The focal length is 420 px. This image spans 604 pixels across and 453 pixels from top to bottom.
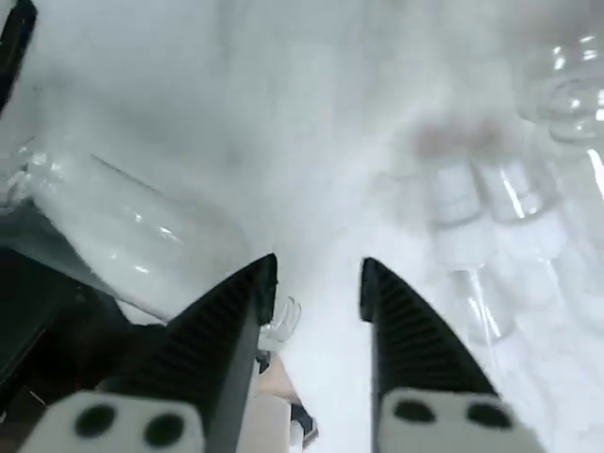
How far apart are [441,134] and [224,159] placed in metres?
0.082

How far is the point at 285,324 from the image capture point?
0.658ft

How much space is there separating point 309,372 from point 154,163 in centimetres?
12.5

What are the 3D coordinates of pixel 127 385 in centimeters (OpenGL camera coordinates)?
(-3.6, -3.2, -8.5)

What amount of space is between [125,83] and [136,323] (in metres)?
0.120

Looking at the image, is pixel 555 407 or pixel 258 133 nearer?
pixel 258 133

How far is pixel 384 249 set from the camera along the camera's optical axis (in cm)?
17.8

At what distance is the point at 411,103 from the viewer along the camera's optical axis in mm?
148

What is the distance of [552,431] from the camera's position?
22.4cm

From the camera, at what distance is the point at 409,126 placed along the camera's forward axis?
0.153 meters

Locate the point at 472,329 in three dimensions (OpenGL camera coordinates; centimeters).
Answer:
(7.5, -4.7, -19.6)

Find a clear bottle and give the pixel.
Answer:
(123, 231)

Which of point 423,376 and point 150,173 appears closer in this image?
point 423,376

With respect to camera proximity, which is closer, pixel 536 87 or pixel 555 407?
pixel 536 87

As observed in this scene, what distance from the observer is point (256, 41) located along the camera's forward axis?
142 mm

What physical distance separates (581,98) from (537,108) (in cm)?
1.4

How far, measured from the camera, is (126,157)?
0.168 meters

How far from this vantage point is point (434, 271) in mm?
183
